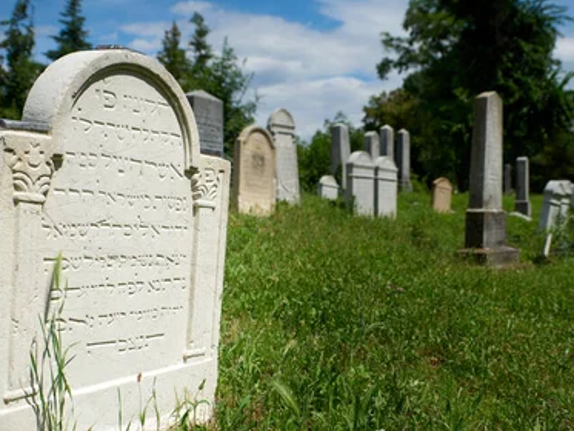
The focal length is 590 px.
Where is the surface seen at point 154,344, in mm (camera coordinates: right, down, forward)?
(-659, 643, 2936)

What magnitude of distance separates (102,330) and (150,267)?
381 millimetres

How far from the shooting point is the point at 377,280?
18.1 ft

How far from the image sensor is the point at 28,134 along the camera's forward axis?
2.31 metres

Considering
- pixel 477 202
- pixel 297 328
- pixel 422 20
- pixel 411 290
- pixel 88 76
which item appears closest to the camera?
pixel 88 76

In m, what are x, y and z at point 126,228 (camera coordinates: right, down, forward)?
(-0.74, 0.06, 2.76)

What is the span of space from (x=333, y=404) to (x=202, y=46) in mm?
21991

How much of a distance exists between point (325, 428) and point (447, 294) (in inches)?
119

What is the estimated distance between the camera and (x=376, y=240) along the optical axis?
318 inches

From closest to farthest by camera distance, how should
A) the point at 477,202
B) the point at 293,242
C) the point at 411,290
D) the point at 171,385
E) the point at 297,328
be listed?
the point at 171,385, the point at 297,328, the point at 411,290, the point at 293,242, the point at 477,202

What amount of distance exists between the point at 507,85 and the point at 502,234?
58.0ft

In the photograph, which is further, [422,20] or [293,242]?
[422,20]

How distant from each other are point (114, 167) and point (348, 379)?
5.53 feet

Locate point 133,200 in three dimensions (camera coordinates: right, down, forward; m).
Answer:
(-0.71, -0.07, 2.77)

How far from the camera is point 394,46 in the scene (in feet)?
115

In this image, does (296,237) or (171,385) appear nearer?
(171,385)

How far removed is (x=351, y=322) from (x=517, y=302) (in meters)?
2.28

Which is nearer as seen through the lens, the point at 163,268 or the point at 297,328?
the point at 163,268

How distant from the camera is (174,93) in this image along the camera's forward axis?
9.60 feet

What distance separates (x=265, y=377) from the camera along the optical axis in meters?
3.34

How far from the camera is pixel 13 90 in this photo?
57.3ft

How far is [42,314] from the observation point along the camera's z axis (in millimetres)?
2407

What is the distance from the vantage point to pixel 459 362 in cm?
396
